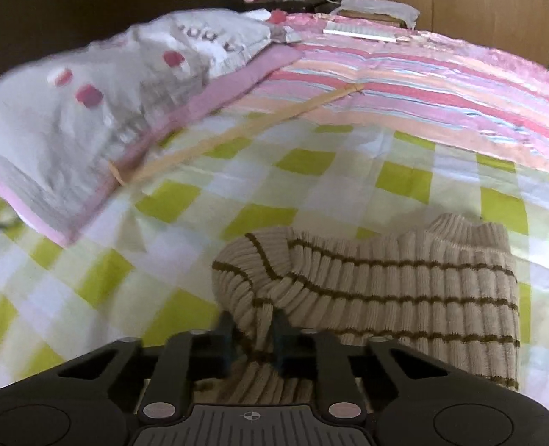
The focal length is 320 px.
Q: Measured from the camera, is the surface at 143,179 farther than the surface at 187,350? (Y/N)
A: Y.
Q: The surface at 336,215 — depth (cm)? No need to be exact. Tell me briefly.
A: 28 cm from the camera.
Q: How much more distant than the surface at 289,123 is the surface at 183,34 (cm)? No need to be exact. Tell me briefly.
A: 7 cm more distance.
